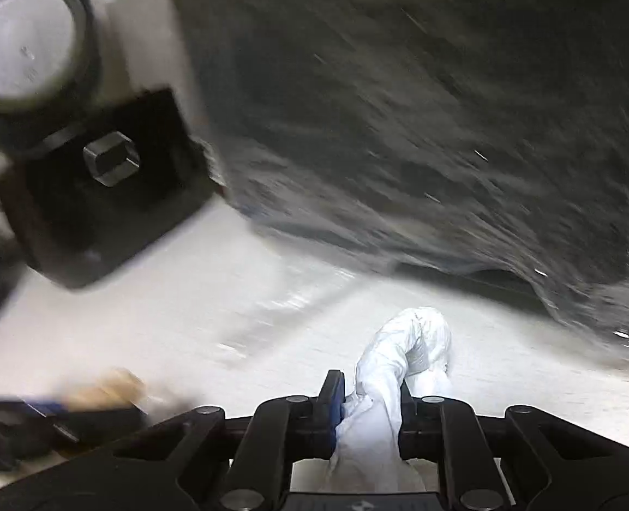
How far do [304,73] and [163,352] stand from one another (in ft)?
0.705

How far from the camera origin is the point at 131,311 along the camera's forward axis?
13.64 inches

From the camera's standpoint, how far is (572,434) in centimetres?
6.6

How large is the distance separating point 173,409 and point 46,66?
60.7 centimetres

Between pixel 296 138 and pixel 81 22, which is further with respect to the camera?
pixel 81 22

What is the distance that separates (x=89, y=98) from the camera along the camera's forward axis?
57.7cm

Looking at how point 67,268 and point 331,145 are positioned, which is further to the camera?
point 67,268

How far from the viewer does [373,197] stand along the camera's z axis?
0.235 metres

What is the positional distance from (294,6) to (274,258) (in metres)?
0.213

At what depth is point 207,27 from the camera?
10.13 inches

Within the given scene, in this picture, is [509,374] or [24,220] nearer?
[509,374]

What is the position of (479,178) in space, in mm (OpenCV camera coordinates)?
(76, -37, 176)

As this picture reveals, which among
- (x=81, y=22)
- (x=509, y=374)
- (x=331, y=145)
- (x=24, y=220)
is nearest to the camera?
(x=509, y=374)

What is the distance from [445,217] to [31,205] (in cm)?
40.8

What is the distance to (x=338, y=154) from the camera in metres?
0.236

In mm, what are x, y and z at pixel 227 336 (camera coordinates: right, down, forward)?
(-62, 56, 278)

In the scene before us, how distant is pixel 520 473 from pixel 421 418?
0.030 metres

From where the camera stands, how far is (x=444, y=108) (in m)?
0.167

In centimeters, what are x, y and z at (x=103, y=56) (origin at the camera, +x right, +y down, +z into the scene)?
(-37.5, -34.8, 57.4)

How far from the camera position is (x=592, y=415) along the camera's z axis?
147 millimetres

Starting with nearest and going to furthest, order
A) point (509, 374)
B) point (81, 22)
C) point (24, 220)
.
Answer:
1. point (509, 374)
2. point (24, 220)
3. point (81, 22)

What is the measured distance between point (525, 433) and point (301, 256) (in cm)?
27.7

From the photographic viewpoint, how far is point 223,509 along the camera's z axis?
0.172 ft
